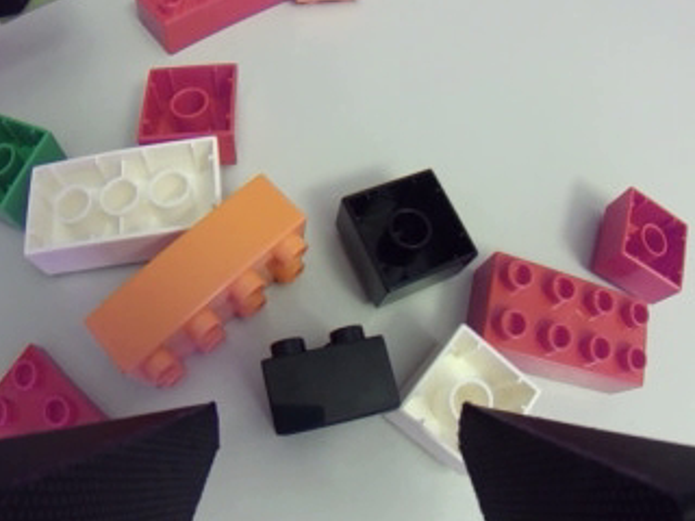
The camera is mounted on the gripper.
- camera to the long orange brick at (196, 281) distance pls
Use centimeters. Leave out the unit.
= 12.2
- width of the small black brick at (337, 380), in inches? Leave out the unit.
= 0.8
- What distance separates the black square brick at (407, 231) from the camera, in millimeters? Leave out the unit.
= 152
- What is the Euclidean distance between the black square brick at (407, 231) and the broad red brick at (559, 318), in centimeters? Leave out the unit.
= 5.6
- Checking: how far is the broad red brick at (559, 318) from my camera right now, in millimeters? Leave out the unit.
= 146
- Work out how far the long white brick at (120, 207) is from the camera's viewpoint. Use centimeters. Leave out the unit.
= 13.7
